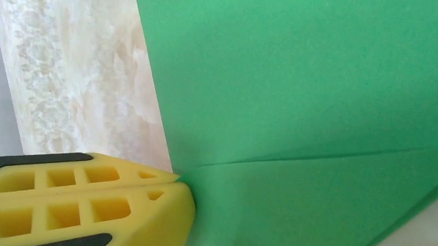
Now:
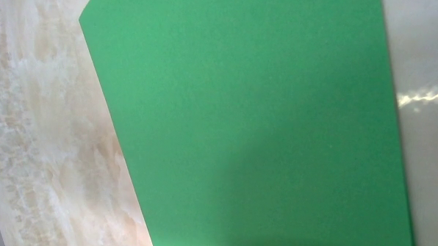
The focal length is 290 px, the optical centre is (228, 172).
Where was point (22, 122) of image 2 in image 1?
[54, 63]
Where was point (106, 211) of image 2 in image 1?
[122, 124]
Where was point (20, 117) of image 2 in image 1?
[52, 58]
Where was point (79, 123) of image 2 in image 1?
[102, 33]
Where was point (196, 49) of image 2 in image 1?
out of view
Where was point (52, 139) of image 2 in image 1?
[78, 66]
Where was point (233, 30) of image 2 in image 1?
out of view
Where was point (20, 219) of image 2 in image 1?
hidden
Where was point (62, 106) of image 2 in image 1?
[88, 23]
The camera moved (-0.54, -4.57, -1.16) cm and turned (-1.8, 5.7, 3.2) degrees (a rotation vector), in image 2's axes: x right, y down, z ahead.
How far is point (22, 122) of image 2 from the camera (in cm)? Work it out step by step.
Same point in image 1: (54, 63)
Lens distortion: small
With the camera's turn undone = (54, 63) rotated by (1.8, -5.7, -3.2) degrees = (3, 56)
Disparity in y = 56 - 122 = -66 px
Pixels from centre = 56 - 172 = -116 px
Depth = (focal length * move down - pixels from centre * move ahead) / disparity = (290 * (-4.57) - (-116) * (-1.16)) / (-66) = (-1325.3 - 134.56) / (-66) = -1459.86 / (-66) = 22.1 cm
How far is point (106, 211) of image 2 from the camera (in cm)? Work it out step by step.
Same point in image 1: (122, 124)
Lens distortion: small
With the camera's turn undone = (122, 124) rotated by (1.8, -5.7, -3.2) degrees = (84, 119)
Disparity in y = 119 - 211 = -92 px
Pixels from centre = 119 - 172 = -53 px
Depth = (focal length * move down - pixels from centre * move ahead) / disparity = (290 * (-4.57) - (-53) * (-1.16)) / (-92) = (-1325.3 - 61.48) / (-92) = -1386.78 / (-92) = 15.1 cm
